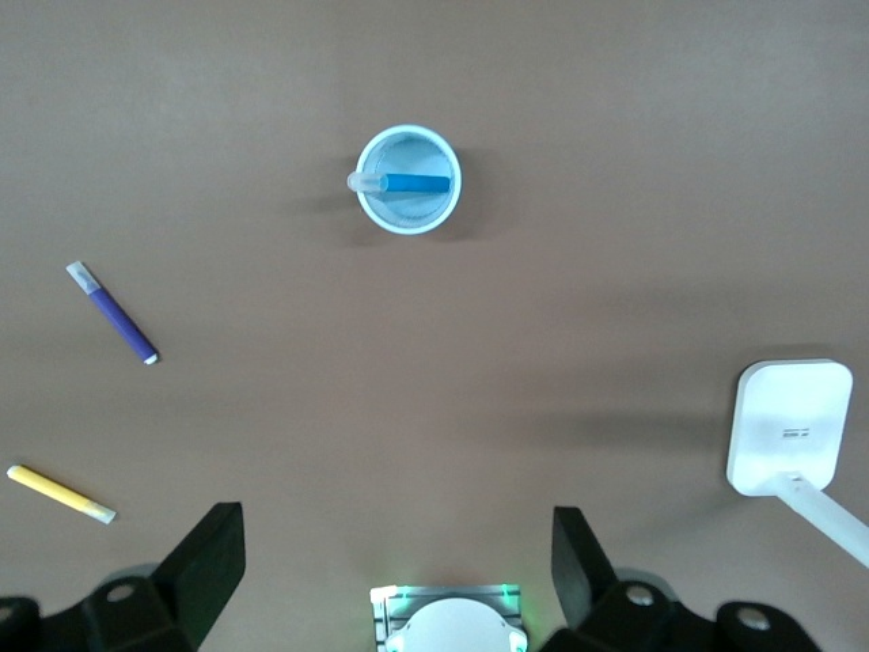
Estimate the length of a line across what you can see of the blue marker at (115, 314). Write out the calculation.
Physical size ≈ 13.4 cm
Endpoints: (72, 263), (154, 361)
Apparent size = √((154 - 72)² + (361 - 263)²) = 128 px
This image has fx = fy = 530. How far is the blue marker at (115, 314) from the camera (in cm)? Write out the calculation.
Distance from the camera = focal length × physical size / apparent size = 530 × 13.4 / 128 = 55.5 cm
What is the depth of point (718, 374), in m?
0.60
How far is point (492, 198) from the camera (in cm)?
54.5
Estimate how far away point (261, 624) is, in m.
0.71
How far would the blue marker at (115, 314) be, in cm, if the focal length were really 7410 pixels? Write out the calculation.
Distance from the camera = focal length × physical size / apparent size = 7410 × 13.4 / 128 = 775.7 cm
